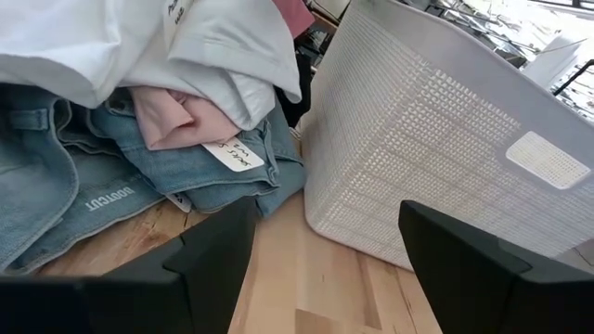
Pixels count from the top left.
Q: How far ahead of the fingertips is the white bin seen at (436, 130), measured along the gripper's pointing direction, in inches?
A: 5.4 inches in the pointing direction.
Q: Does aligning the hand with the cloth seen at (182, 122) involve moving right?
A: No.
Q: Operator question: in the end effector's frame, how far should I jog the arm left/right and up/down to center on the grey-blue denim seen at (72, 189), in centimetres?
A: To line the gripper up with the grey-blue denim seen at (72, 189) in its own frame, it should move 16.2 centimetres to the left and 2.9 centimetres down.
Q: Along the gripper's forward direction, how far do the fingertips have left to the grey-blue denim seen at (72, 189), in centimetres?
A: Roughly 8.8 centimetres.
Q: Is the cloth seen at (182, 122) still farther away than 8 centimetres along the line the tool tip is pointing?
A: Yes.
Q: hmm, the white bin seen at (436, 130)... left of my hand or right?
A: My answer: right.
